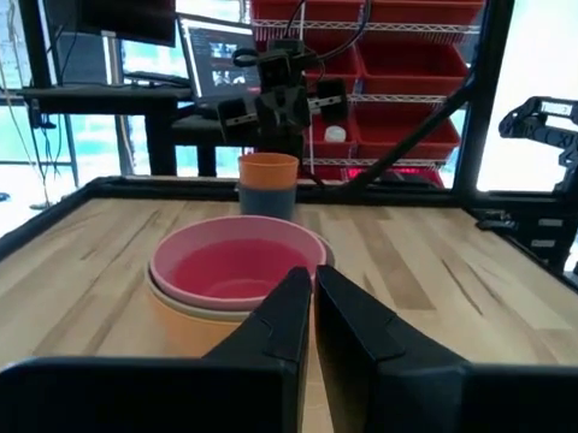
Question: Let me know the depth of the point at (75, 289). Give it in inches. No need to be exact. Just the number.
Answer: 17

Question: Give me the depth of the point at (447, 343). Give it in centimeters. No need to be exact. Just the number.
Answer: 38

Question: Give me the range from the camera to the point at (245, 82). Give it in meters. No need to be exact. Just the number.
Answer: 1.39

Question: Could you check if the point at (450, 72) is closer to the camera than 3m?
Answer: yes

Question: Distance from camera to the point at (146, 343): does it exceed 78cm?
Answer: no

